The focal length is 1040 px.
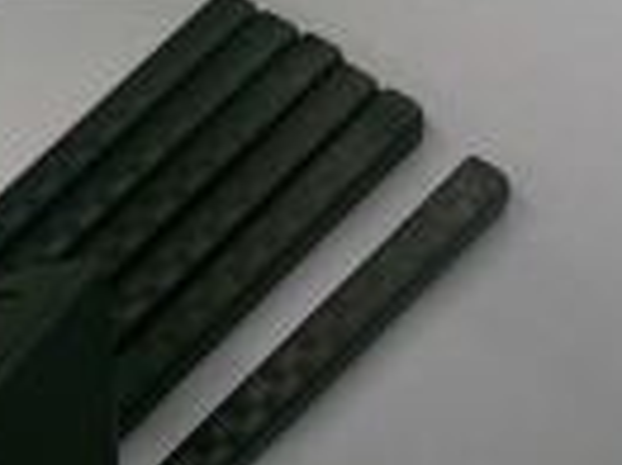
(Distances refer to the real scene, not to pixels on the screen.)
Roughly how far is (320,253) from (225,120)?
0.02m

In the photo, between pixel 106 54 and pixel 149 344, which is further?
pixel 106 54

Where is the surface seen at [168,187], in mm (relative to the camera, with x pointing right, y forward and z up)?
(-16, 121, 5)

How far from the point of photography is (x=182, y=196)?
12.0 cm

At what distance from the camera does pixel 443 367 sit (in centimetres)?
11.2

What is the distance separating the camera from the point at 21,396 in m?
0.07

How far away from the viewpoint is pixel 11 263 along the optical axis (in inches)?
4.68

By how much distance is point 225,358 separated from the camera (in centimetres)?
11.5

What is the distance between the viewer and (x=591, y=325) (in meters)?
0.11

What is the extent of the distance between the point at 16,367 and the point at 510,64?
0.08m

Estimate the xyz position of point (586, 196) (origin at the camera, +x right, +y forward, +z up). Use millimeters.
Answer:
(33, 121, 4)

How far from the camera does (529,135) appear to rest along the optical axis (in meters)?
0.12

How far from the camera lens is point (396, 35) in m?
0.13

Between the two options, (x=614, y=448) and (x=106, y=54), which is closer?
(x=614, y=448)

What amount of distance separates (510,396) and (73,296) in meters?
0.05

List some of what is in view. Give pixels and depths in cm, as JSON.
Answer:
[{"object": "rods", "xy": [273, 177], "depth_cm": 12.0}]
